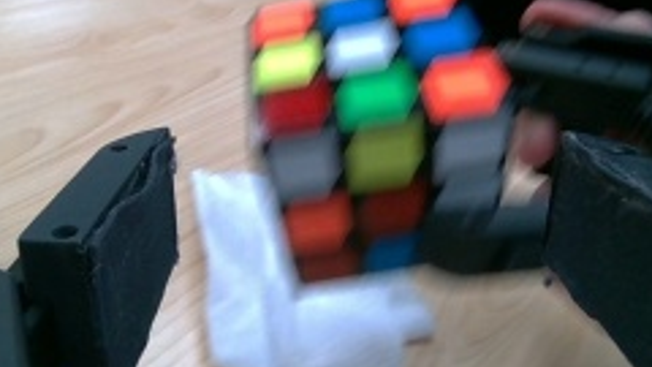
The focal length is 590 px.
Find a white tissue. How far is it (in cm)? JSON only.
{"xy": [305, 341], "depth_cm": 25.0}
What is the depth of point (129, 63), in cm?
36.9
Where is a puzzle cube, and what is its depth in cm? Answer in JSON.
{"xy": [378, 77], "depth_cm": 14.0}
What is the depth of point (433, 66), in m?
0.140
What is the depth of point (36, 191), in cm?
26.6
